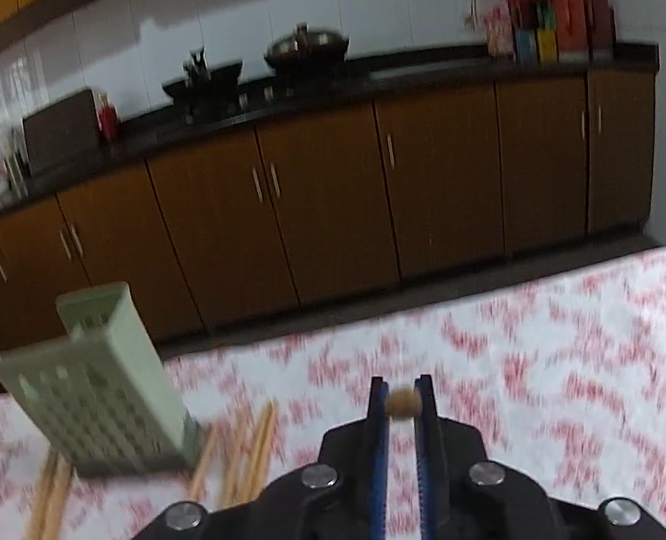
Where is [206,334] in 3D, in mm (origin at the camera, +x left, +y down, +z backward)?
(495, 244, -1644)

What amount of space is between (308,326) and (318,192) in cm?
47.5

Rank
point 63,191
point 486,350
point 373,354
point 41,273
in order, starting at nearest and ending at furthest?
point 486,350, point 373,354, point 63,191, point 41,273

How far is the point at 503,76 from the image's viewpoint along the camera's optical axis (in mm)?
1272

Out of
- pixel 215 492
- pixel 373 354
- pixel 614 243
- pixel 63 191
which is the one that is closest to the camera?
pixel 215 492

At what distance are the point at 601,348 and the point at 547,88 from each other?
1.287 metres

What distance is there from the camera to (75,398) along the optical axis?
27.0 centimetres

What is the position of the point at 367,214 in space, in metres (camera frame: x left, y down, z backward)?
(-0.112, -0.184, -1.452)

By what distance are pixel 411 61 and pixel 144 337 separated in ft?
5.842

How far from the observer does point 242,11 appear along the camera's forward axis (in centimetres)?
159.1

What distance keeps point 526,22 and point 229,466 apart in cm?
197.1

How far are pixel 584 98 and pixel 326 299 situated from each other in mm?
1203

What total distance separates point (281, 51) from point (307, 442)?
1406mm

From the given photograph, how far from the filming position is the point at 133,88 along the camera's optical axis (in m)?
1.675

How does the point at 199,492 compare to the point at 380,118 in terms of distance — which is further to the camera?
the point at 380,118

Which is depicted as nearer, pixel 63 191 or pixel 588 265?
pixel 63 191

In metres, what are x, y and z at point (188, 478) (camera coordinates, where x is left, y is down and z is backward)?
(0.119, 0.161, -0.305)

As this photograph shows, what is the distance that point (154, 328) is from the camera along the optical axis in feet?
5.148

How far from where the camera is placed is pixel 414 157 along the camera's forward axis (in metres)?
1.378

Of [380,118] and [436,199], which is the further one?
[436,199]

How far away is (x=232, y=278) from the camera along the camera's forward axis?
1516mm

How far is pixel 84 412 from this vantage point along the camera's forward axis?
27.7 cm

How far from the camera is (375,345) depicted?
0.407 metres
